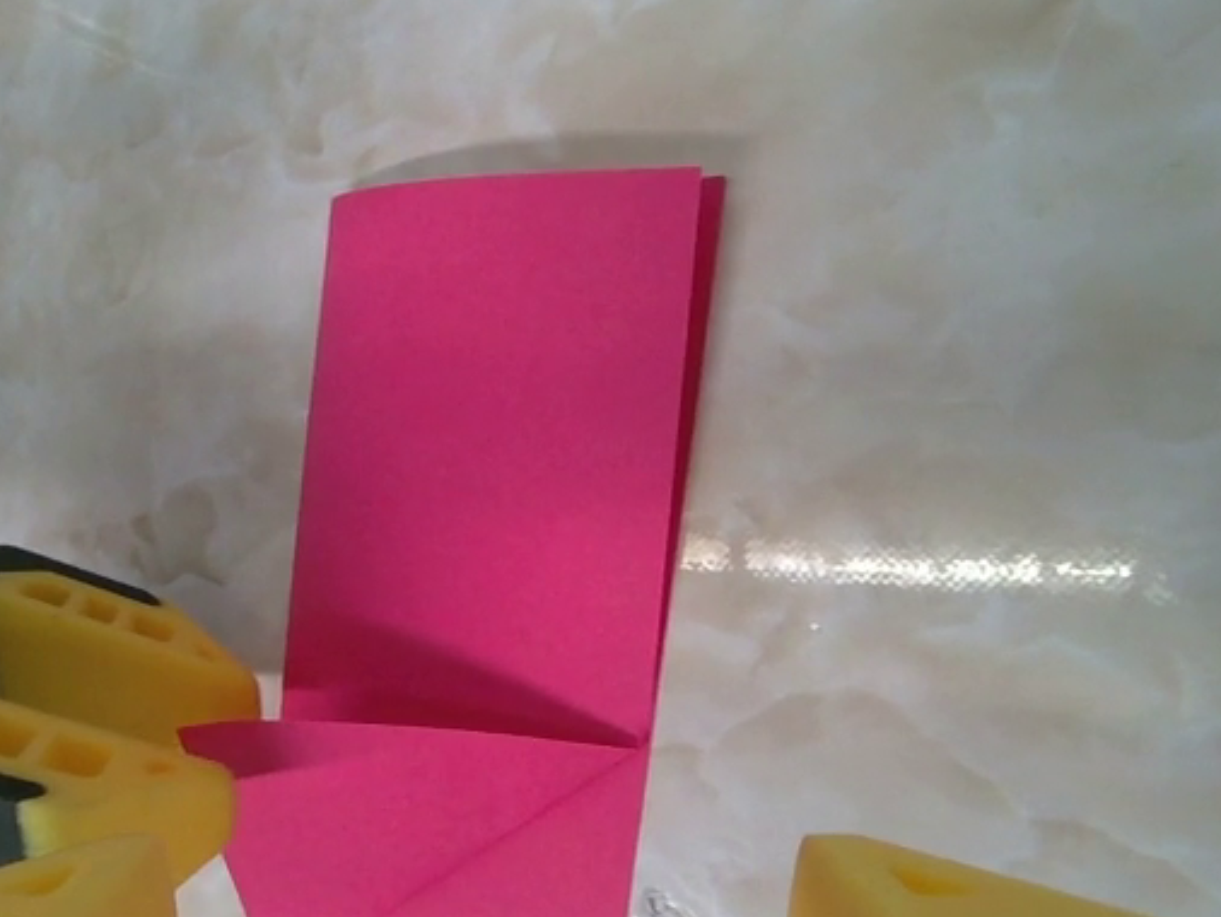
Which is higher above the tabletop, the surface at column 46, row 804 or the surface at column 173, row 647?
the surface at column 46, row 804

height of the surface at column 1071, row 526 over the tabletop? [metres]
0.000 metres

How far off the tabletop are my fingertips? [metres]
0.081 metres

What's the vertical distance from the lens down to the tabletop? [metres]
0.155 metres

